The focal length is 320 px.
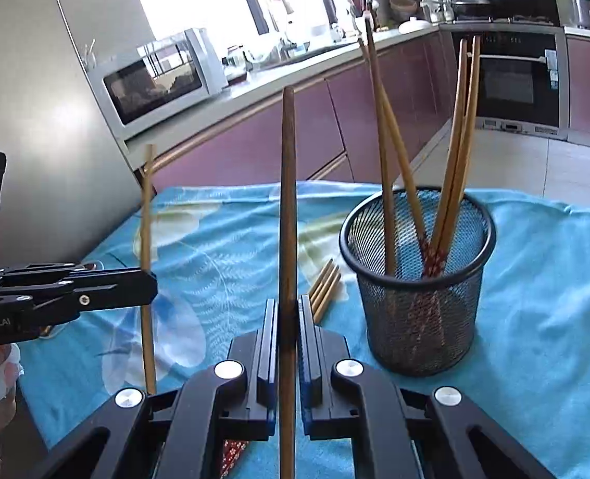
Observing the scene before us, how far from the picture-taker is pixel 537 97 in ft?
4.995

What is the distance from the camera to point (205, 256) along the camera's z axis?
0.382 m

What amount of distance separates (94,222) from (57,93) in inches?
10.67

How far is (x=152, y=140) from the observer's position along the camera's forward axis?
0.712 meters

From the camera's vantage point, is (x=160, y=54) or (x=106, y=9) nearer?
(x=160, y=54)

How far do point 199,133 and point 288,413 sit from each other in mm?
809

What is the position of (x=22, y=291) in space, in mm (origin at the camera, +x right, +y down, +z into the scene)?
(-127, 26, 108)

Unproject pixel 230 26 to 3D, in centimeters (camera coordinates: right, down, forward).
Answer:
(-34.0, -115.6, 143.6)

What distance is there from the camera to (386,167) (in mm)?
198

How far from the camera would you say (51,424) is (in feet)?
0.727

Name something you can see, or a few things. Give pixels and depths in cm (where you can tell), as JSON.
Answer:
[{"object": "microwave", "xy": [158, 78], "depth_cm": 81.5}, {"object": "black mesh cup", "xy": [418, 286]}, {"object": "oven", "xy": [512, 78], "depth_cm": 158.0}]

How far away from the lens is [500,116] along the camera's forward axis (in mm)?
1834

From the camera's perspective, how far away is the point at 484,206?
16.2 centimetres

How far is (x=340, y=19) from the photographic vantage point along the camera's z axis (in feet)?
6.278

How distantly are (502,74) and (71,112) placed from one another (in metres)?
2.339

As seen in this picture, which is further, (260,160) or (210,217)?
(260,160)

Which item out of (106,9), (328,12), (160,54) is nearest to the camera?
(160,54)

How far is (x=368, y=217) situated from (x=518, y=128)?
2338mm
